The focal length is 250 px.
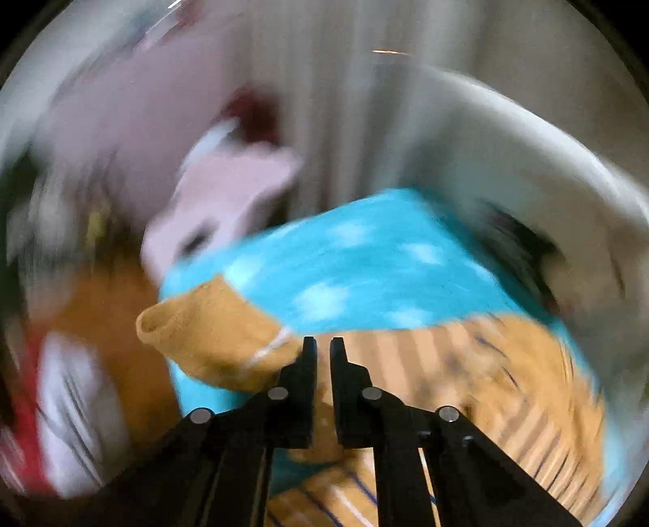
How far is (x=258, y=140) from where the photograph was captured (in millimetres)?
989

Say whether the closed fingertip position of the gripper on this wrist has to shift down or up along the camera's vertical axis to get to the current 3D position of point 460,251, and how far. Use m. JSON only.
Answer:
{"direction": "up", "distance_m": 0.082}

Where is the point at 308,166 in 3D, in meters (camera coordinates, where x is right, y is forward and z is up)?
(-0.045, 0.898, 0.423)

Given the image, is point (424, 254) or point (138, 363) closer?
point (424, 254)

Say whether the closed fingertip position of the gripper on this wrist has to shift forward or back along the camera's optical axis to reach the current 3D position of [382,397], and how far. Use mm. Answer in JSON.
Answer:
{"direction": "back", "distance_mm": 54}

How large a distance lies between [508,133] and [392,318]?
29.6 centimetres

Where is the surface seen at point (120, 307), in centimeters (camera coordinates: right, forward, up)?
(-115.1, 110.5, -17.6)

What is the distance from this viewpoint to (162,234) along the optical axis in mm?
836

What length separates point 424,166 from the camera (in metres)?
0.408

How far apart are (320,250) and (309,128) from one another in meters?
0.633

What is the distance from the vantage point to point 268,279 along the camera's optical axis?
0.352 metres

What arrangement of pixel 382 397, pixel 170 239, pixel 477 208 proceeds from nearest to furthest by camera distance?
pixel 382 397
pixel 477 208
pixel 170 239

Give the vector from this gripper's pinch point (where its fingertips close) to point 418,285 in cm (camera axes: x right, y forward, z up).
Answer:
(14.6, 22.7, 2.4)

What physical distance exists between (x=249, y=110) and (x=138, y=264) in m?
1.142

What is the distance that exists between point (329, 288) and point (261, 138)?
37.03 inches

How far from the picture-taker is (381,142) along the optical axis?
49.4 centimetres

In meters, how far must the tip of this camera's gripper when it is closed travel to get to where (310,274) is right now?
0.235

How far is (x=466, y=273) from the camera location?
14.69 inches

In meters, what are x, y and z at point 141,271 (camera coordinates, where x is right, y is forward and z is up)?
(-1.096, 1.266, 0.034)

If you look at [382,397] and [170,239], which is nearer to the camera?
[382,397]

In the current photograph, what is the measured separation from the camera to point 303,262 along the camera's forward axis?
14.67 inches

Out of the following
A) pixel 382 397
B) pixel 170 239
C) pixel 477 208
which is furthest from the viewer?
pixel 170 239

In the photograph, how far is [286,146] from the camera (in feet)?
3.458

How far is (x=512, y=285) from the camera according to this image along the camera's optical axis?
34.8cm

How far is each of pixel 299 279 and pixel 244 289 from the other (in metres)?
0.079

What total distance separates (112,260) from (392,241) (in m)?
1.799

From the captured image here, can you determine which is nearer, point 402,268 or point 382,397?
point 382,397
